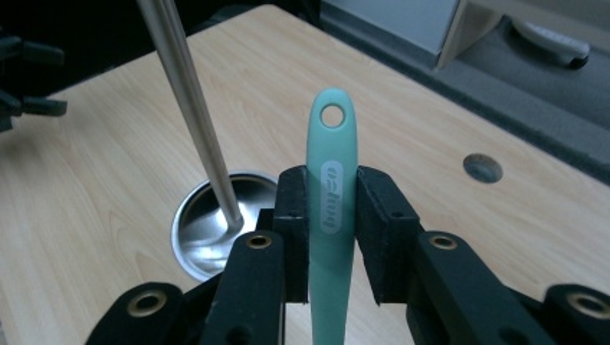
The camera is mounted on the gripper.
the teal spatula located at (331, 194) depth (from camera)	10.0 cm
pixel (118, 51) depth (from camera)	142.3 cm
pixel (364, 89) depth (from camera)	50.5 cm
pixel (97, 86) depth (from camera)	51.4 cm
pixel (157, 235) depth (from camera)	35.2 cm
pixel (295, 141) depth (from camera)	43.7 cm
